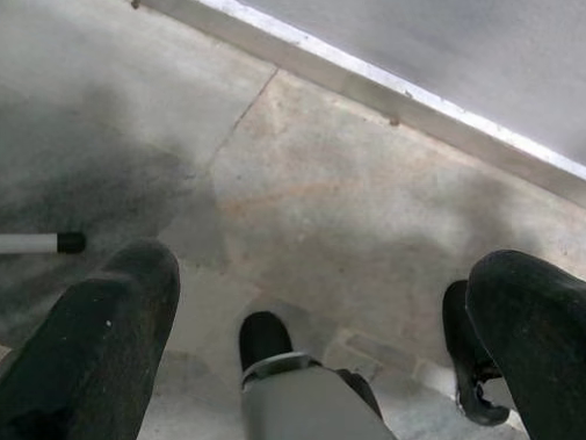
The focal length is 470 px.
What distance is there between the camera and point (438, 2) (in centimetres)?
40.7

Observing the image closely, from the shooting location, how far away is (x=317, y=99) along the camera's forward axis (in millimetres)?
646

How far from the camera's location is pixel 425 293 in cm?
66.6

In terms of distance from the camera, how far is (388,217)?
2.175ft

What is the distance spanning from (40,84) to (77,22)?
96 millimetres

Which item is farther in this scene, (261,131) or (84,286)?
(261,131)

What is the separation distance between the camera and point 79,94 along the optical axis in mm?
629

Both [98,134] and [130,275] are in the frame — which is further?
[98,134]

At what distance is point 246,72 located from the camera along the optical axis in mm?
641

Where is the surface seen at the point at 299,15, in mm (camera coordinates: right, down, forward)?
(8, -228, 529)

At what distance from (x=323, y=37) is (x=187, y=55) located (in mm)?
196

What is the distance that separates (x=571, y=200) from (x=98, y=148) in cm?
66.6

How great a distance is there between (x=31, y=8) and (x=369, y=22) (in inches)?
18.08

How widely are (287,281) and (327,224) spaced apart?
95 mm

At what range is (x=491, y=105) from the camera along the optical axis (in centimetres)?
53.5

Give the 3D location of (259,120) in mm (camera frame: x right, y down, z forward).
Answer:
(-44, -135, 641)

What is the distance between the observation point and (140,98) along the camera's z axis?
0.633m

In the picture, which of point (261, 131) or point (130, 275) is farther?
point (261, 131)

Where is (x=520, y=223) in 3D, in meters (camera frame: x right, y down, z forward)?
(0.331, 0.005, 0.681)

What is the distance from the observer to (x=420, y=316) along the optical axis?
66.4 centimetres

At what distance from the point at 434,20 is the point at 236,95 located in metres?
0.293
